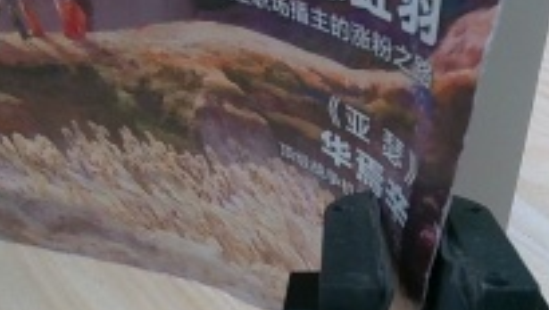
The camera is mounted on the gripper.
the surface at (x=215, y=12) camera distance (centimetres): 10
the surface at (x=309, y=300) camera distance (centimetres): 8
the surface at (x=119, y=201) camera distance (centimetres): 18
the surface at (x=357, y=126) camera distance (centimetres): 9
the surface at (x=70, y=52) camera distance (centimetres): 13
